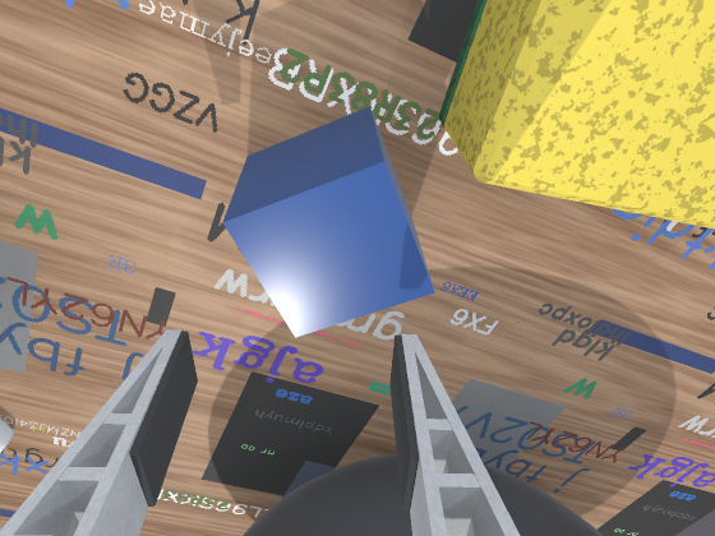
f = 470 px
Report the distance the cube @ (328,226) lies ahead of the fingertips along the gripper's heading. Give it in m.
About 0.015 meters
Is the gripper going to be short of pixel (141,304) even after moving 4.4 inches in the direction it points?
Nope
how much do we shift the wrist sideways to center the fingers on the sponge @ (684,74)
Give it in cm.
Right: 7.5 centimeters
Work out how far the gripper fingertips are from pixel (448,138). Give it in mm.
About 75 millimeters
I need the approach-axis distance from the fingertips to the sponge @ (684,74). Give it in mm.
About 16 millimeters
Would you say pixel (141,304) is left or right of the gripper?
Left
